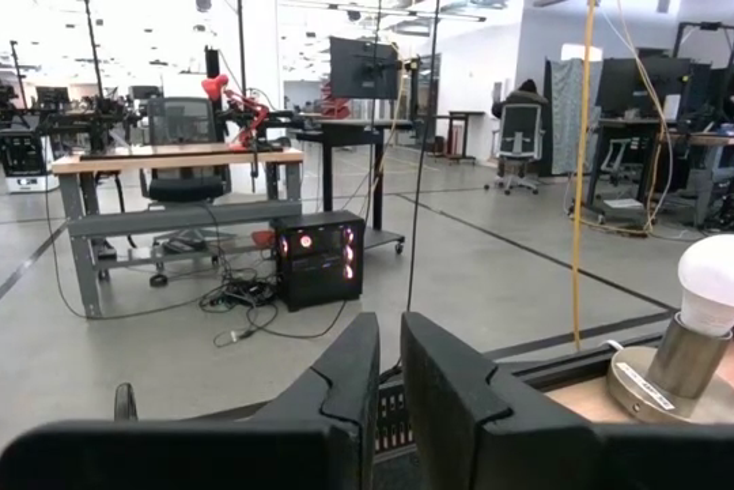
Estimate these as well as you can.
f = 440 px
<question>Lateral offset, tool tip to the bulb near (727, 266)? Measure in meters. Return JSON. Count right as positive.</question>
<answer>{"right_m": 0.264}</answer>
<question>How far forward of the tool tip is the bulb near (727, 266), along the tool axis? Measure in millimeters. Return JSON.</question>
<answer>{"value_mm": 195}</answer>
